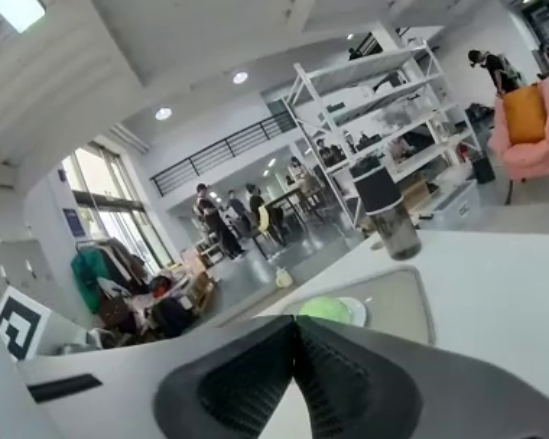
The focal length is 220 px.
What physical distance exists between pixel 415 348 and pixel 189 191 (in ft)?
16.56

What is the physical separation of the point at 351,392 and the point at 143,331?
10.123 feet

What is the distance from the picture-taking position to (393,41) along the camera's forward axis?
7.567 ft

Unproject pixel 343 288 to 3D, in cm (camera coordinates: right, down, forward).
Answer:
(16.4, 16.8, 50.2)

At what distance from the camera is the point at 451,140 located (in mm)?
1977

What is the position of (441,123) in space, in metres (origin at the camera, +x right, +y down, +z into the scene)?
(2.149, -1.247, 2.208)

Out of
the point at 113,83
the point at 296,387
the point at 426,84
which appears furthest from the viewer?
the point at 426,84

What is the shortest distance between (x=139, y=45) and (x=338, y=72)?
1933 mm

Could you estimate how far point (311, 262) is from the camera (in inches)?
90.36

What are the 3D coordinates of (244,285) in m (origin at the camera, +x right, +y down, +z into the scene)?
(-0.376, 0.821, 2.689)

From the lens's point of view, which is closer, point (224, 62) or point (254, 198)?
point (224, 62)

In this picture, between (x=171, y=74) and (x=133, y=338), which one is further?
(x=133, y=338)

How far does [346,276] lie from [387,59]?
269.4cm

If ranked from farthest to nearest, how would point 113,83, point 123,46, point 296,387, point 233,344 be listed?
point 113,83 → point 123,46 → point 296,387 → point 233,344

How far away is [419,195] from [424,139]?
4.02m

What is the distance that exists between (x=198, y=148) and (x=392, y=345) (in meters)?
5.17

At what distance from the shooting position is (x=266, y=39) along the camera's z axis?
2.11m

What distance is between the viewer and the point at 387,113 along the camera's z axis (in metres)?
2.02

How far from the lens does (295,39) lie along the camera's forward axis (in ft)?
7.15

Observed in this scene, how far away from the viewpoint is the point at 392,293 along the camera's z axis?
0.37 meters

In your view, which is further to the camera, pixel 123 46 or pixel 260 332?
pixel 123 46

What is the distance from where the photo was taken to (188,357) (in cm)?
7.0

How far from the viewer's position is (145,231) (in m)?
5.08
